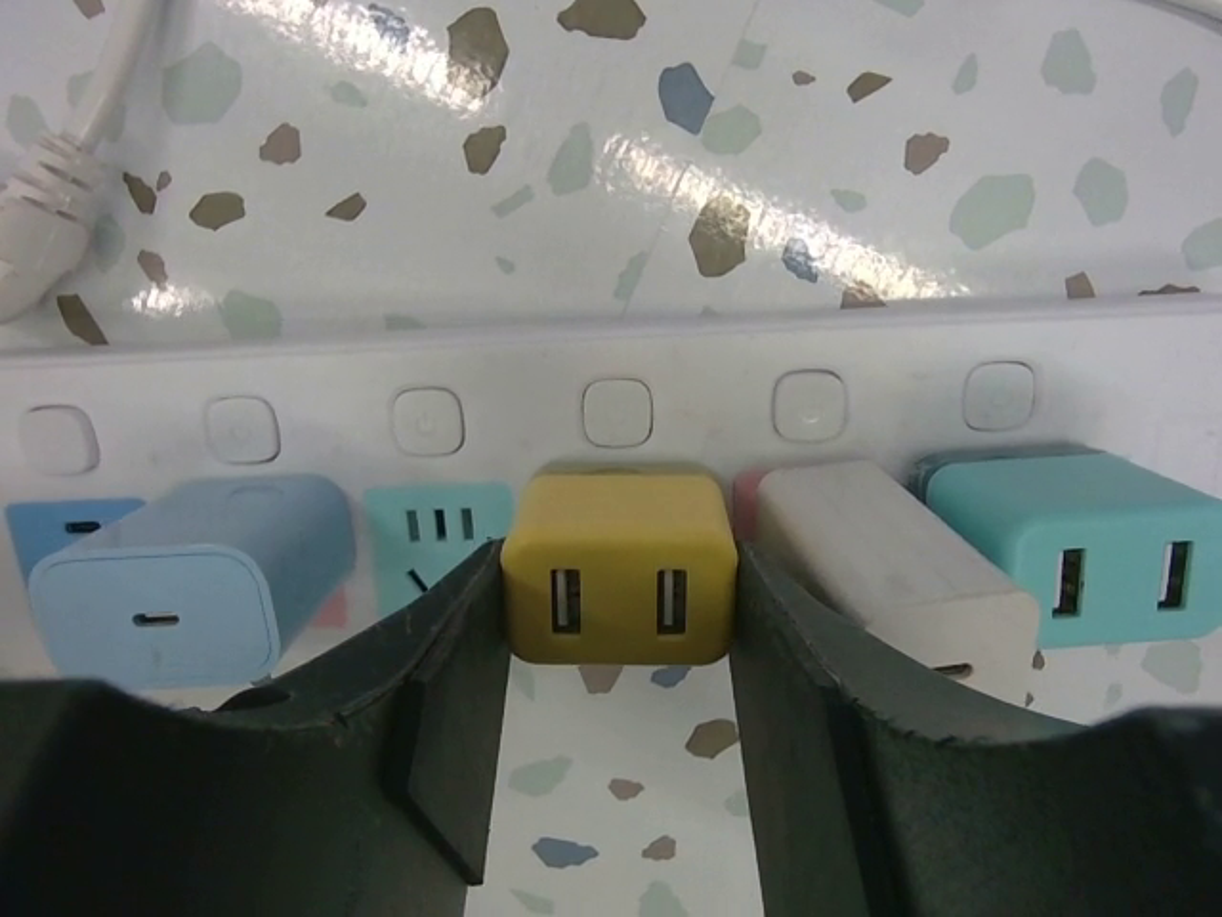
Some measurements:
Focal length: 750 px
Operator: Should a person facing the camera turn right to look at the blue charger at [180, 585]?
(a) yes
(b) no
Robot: (a) yes
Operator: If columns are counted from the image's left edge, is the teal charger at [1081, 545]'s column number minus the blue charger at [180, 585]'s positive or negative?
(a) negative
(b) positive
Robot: (b) positive
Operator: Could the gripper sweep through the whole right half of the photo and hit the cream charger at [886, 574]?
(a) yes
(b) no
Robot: (a) yes
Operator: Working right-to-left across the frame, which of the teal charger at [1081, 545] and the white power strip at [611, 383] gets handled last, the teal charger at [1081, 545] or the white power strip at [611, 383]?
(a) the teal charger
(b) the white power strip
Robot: (b) the white power strip
